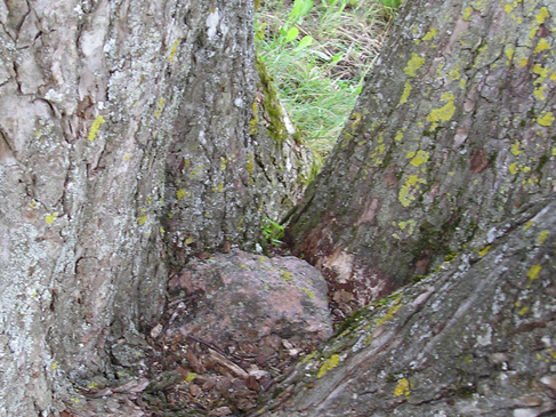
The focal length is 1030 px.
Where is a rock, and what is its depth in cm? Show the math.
Location: (251, 304)
Edge pixels: (172, 295), (329, 311)
Size in the image = √((329 − 172)² + (311 − 295)²) = 158 px
Real size ≈ 21.0 cm
Distance from the camera = focal length × real size ÷ size in the image = 1030 × 21.0 ÷ 158 = 136.9 cm
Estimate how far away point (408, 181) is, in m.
1.367
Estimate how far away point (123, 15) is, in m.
1.007
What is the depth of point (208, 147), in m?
1.408
